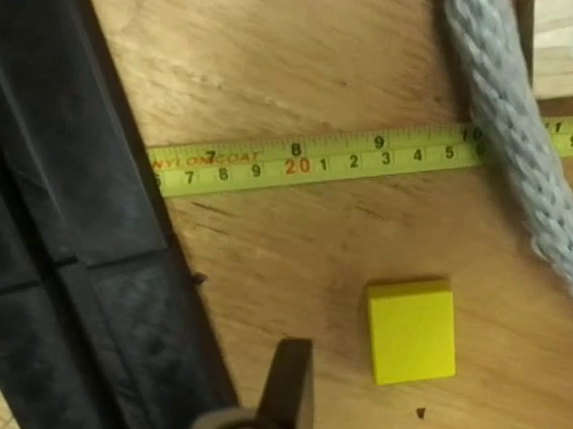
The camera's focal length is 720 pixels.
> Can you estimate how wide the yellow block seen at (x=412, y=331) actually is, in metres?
0.028 metres
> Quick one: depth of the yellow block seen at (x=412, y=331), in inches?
9.1 inches
